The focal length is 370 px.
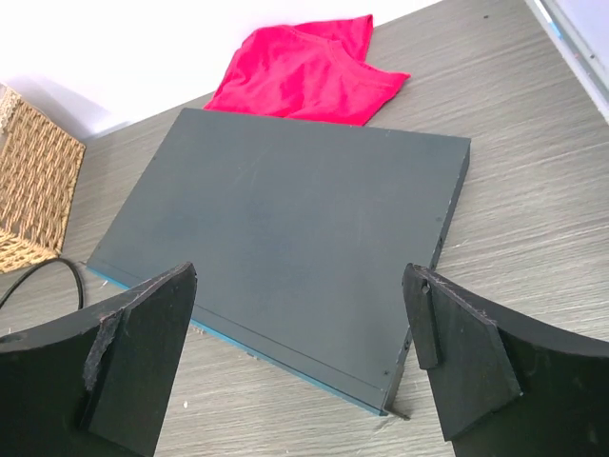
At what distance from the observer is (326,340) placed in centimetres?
35.3

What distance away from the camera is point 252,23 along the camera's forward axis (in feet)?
1.979

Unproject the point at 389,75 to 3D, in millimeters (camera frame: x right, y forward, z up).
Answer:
(113, 500, 205)

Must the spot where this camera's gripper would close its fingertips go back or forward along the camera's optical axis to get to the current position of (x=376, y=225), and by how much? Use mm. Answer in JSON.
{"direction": "forward", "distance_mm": 235}

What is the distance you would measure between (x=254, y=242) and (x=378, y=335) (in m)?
0.175

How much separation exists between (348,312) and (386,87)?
312 millimetres

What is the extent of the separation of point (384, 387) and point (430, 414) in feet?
0.183

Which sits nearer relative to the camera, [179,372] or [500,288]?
[500,288]

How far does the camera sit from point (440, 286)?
0.367ft

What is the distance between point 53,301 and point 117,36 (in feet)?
1.419

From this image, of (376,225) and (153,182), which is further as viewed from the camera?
(153,182)

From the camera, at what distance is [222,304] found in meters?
0.410

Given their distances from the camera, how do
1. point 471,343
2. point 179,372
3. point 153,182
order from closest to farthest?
1. point 471,343
2. point 179,372
3. point 153,182

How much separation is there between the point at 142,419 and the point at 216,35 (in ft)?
2.111

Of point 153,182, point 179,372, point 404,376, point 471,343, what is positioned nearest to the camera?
point 471,343

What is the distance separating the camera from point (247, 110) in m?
0.550

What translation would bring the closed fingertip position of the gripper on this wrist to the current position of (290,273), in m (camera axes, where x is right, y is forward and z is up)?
(-0.013, 0.246, -0.030)

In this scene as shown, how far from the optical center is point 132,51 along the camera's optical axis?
624mm

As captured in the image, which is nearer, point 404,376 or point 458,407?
point 458,407

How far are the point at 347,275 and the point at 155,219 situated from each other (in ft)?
0.936

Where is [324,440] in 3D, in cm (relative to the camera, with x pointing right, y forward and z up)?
(1.8, 35.5, -20.3)

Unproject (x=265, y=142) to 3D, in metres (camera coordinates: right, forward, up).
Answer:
(-0.054, 0.492, 0.113)

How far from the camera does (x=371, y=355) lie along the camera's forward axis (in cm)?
33.3

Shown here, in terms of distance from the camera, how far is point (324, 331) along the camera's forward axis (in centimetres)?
35.7

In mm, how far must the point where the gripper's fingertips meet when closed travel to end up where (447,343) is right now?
65

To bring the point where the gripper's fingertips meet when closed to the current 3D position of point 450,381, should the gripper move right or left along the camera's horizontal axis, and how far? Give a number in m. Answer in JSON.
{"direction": "right", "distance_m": 0.042}

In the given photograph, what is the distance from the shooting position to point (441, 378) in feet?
0.352
